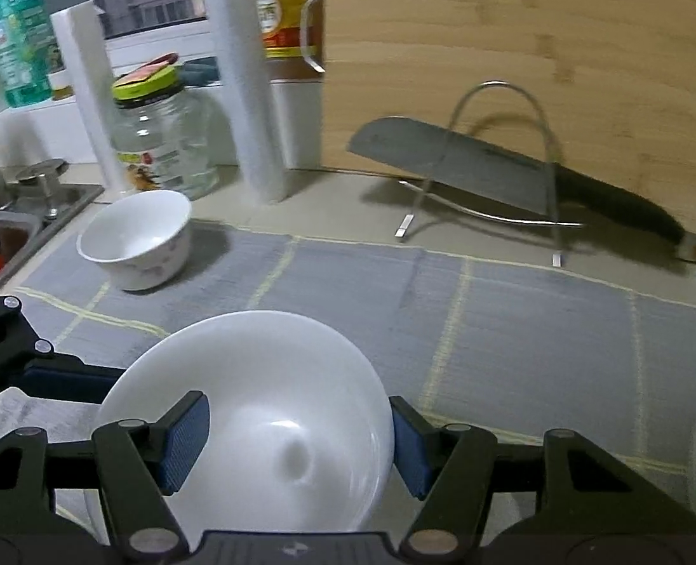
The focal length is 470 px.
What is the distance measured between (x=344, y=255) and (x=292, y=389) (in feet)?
0.82

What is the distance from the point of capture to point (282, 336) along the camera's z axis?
161mm

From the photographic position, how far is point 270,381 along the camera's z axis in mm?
168

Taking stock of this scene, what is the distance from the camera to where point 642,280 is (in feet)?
1.17

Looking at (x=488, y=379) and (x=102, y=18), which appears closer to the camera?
(x=488, y=379)

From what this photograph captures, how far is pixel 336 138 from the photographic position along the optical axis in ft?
1.33

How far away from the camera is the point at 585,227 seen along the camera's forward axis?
418 mm

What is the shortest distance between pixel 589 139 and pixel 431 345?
0.21m

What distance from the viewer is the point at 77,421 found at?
0.29 meters

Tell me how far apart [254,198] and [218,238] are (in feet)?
0.24

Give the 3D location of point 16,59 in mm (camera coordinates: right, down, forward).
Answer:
(-532, -378, 576)

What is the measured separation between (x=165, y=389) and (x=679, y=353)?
0.35m

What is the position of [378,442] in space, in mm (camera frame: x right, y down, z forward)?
(9, 46, 131)

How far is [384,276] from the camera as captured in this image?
1.257 feet

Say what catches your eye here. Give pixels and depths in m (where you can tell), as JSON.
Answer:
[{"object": "wide white ceramic bowl", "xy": [248, 418], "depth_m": 0.169}, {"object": "small patterned white bowl", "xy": [137, 240]}, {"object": "grey woven mat", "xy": [502, 317], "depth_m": 0.341}]

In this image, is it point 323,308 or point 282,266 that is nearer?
point 323,308

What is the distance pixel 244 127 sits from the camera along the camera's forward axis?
431mm

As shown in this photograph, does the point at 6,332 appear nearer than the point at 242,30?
Yes
